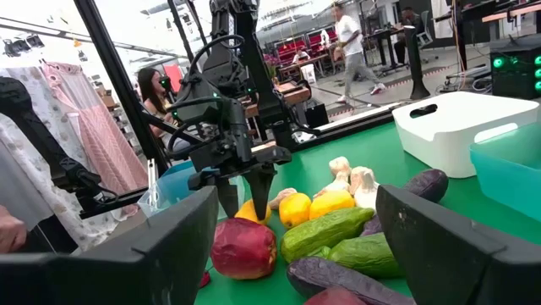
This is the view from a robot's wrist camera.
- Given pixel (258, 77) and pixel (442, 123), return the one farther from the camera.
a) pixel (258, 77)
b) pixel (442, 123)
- a) pixel (258, 77)
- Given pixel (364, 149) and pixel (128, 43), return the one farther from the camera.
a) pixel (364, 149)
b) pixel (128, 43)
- b) pixel (128, 43)
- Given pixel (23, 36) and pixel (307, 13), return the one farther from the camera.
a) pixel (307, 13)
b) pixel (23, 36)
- a) pixel (307, 13)
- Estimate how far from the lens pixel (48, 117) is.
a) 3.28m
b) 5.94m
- a) 3.28m
